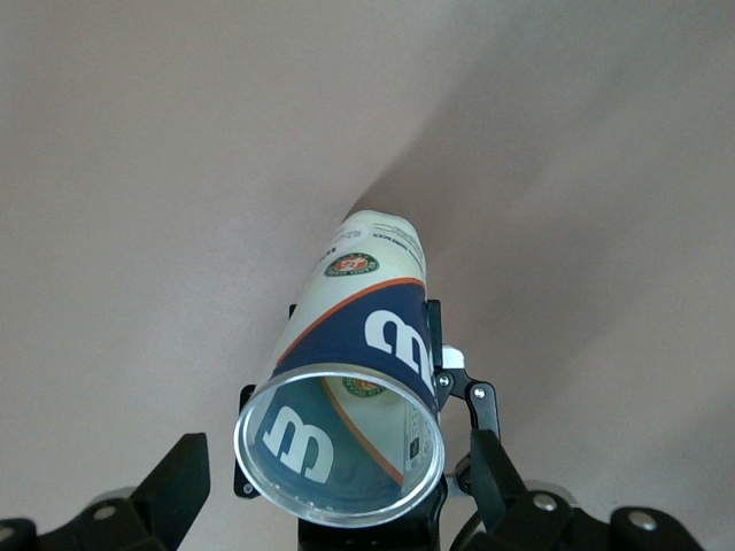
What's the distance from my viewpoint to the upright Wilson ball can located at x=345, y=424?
21.5 centimetres
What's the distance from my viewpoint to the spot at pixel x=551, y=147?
30.7 centimetres
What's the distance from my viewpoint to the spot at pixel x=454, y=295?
35.9 centimetres
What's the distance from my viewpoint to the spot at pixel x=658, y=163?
30.6 centimetres
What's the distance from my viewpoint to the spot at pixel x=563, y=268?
34.3 centimetres
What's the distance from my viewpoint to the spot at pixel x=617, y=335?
36.4 centimetres
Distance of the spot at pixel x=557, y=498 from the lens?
10.4 centimetres
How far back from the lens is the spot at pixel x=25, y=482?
48.4 centimetres
